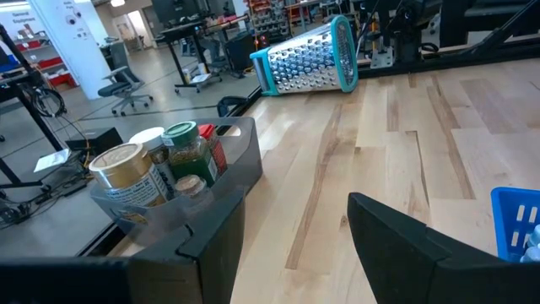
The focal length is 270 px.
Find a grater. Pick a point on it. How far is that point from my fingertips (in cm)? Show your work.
Where the fingertips would meet: pixel (297, 202), depth ≈ 11.0 cm
Grater: pixel (308, 64), depth ≈ 60.2 cm
Forward = object depth - fingertip depth = 60.2 - 11.0 = 49.2 cm
Right of the fingertips ≈ 6.9 cm
Down from the fingertips ≈ -21.8 cm
Total distance = sqrt(forward^2 + right^2 + down^2) = sqrt(49.2^2 + 6.9^2 + (-21.8)^2) = 54.3 cm
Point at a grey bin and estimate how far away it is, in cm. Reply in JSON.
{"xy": [165, 216], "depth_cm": 27.2}
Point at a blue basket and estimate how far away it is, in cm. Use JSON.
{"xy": [515, 202], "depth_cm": 20.6}
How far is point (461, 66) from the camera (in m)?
0.593
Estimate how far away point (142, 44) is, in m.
4.927
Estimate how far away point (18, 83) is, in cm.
231.0
